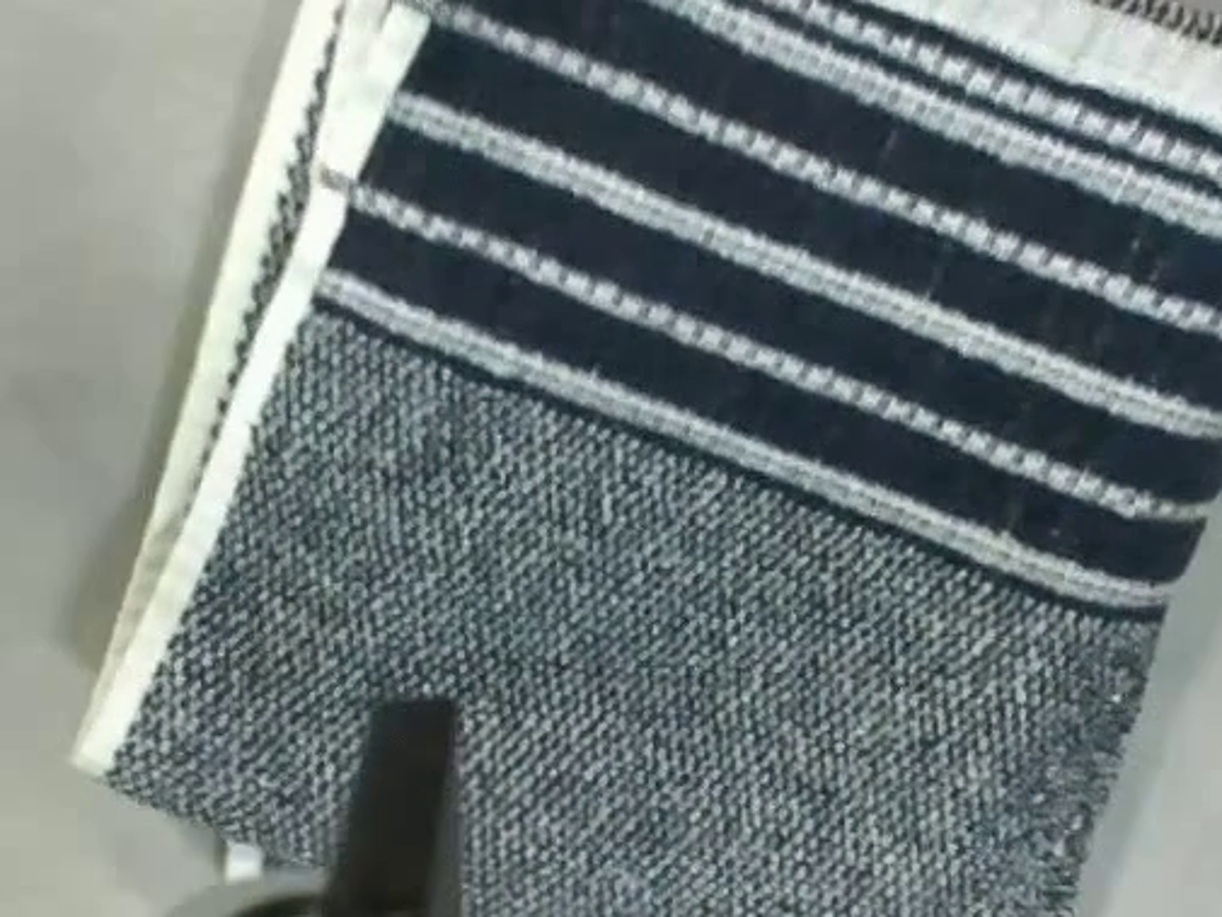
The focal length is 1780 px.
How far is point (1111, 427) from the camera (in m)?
0.392
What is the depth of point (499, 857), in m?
0.422
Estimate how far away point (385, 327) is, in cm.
38.4
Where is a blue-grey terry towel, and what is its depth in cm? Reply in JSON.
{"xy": [785, 221], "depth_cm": 37.7}
